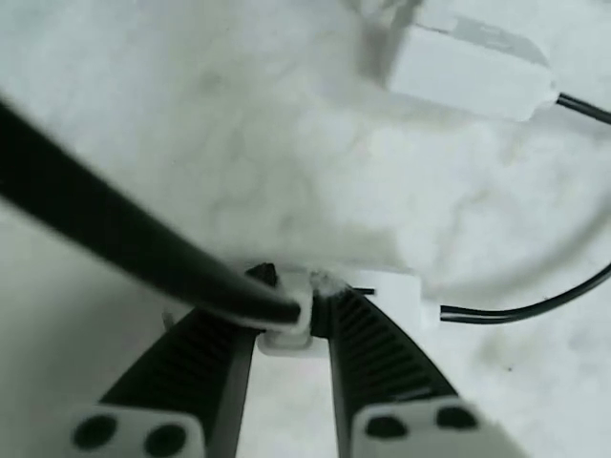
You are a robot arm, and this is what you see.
Work out whether the surface at (38, 345) or the surface at (242, 330) is the more distant one.

the surface at (38, 345)

Is the surface at (87, 27) at less than 0.085 m from the camera?

nope

What distance separates the surface at (242, 330) from the surface at (595, 351)?

0.11 m

